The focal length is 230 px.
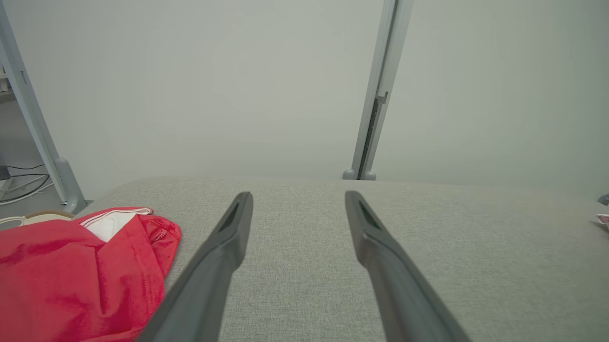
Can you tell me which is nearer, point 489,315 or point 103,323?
point 103,323

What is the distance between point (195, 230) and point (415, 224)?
1.017ft

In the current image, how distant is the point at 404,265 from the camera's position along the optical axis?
67 mm

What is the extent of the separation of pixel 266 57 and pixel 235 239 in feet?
2.187

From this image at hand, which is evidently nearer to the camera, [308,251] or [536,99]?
[308,251]

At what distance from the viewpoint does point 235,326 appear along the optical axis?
203 millimetres

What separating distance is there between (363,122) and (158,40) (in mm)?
616

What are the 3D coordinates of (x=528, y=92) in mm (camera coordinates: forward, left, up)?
(690, -691, 276)

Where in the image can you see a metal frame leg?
(29, 109)

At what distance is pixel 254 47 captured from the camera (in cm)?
61.9

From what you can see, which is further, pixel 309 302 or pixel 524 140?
pixel 524 140

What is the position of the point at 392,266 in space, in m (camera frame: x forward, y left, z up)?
(0.068, -0.026, -0.025)

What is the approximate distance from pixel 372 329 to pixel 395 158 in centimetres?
67.3

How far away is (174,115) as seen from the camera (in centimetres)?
69.3

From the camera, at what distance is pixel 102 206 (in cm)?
35.8

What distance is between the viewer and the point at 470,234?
33.2 centimetres

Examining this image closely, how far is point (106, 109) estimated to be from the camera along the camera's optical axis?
2.203 feet

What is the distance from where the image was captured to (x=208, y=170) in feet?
2.553
